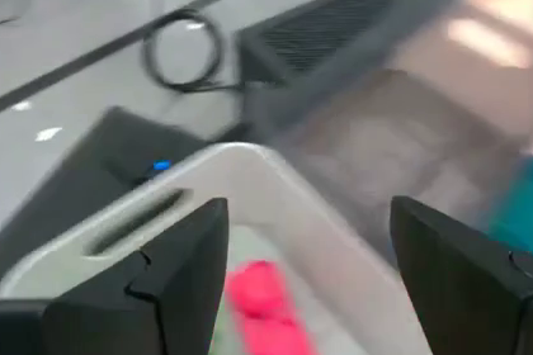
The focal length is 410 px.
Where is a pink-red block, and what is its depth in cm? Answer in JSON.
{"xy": [263, 292], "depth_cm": 21.1}
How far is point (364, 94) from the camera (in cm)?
34.2
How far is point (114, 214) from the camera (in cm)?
18.7
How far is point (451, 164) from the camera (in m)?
0.305
